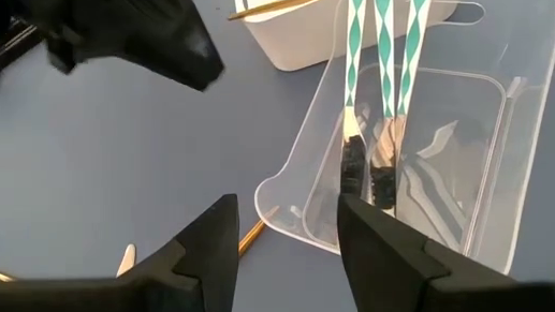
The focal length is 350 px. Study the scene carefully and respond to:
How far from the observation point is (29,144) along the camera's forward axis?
446 mm

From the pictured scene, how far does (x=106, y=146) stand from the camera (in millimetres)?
397

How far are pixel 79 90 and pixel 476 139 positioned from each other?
0.468 metres

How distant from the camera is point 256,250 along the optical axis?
0.291 metres

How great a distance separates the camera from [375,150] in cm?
26.6

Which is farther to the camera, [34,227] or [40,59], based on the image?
[40,59]

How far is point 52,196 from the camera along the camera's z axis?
393mm

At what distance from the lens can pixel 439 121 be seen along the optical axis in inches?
11.38

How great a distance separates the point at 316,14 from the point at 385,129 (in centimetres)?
11.2

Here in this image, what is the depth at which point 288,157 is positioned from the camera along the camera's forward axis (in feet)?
1.045

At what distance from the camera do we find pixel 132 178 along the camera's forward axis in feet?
1.196

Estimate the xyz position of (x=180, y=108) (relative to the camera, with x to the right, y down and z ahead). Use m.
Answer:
(-0.109, -0.053, 0.384)

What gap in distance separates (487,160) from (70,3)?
286 millimetres

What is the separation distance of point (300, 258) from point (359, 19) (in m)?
0.187

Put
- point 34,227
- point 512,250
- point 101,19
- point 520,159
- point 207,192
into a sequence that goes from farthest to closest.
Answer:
point 34,227 → point 207,192 → point 520,159 → point 512,250 → point 101,19

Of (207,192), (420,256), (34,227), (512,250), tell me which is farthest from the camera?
(34,227)

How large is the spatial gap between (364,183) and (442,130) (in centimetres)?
7.7

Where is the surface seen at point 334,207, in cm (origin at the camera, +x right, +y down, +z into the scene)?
(4.5, 4.2, 28.5)

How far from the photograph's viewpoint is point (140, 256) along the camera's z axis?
32.3cm

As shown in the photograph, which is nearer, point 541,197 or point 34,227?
point 541,197

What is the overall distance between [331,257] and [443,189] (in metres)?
0.099

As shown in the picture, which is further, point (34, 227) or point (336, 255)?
point (34, 227)

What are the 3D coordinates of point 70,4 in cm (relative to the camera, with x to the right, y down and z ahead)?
(-10.1, -7.4, 16.2)
